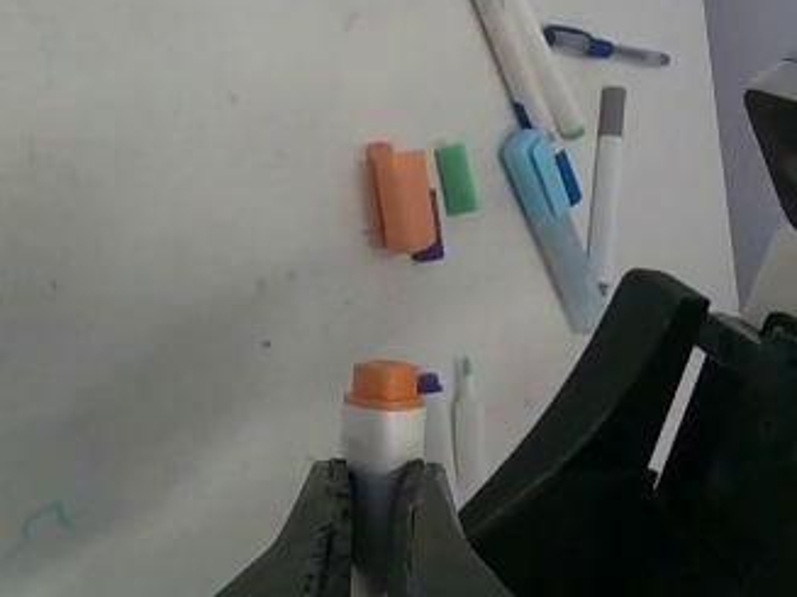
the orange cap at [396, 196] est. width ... 3cm.
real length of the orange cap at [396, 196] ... 4cm.
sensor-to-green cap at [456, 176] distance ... 42cm.
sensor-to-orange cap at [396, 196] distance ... 37cm.
